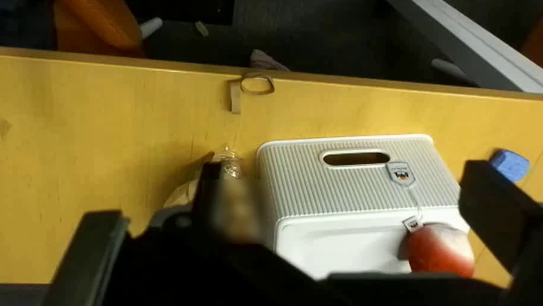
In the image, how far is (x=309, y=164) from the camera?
0.644 meters

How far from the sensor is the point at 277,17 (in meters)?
1.317

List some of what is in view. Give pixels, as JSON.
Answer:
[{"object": "flatter band", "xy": [234, 97]}]

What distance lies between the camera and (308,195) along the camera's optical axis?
596 millimetres

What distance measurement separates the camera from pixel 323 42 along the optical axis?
4.518ft

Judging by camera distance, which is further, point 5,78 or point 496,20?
point 496,20

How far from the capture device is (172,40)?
1.336 meters

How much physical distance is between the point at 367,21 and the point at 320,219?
964mm

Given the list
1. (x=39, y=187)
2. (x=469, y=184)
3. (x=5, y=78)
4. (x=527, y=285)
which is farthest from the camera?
(x=39, y=187)

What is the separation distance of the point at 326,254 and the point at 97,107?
378 mm

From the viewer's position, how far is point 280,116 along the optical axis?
65.4 centimetres

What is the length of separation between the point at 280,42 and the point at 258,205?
851 millimetres

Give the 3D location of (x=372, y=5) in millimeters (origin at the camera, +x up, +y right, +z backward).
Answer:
(453, 310, -1325)

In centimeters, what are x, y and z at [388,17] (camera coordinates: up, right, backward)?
(42.3, 36.4, -135.4)

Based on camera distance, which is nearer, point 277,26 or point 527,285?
point 527,285

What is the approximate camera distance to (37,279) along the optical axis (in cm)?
79.7

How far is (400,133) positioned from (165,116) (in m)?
0.367

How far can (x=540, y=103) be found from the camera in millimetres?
702
